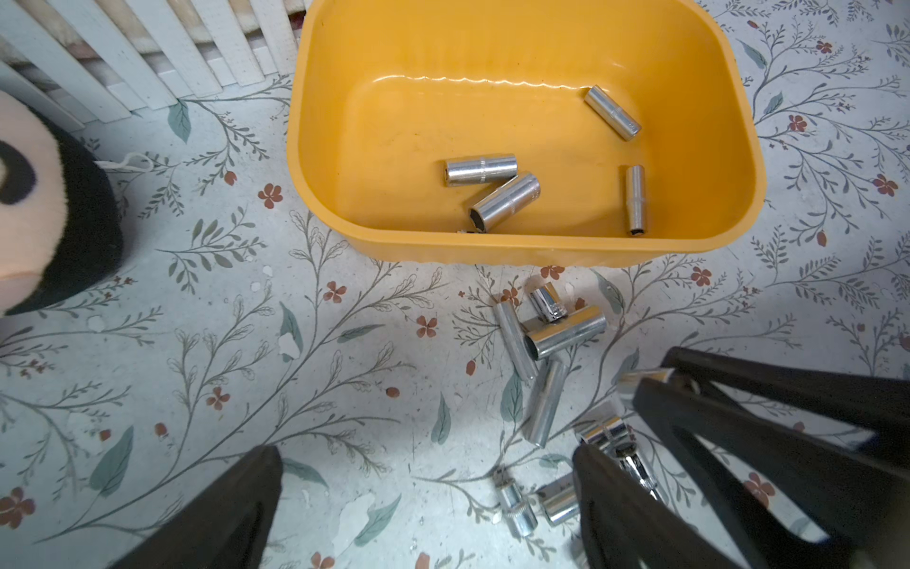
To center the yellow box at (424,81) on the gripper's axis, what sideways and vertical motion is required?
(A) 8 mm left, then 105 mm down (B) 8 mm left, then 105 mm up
(B) 8 mm left, then 105 mm up
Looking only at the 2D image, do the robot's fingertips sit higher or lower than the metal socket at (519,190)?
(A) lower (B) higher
(A) lower
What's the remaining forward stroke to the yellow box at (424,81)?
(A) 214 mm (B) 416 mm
(A) 214 mm
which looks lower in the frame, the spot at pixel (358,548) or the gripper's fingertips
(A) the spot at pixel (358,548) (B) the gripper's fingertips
(A) the spot at pixel (358,548)
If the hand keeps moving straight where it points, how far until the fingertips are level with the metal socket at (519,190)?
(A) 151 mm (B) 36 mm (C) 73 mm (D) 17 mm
(A) 151 mm
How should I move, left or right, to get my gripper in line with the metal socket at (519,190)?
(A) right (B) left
(A) right
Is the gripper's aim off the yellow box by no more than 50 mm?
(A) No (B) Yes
(A) No
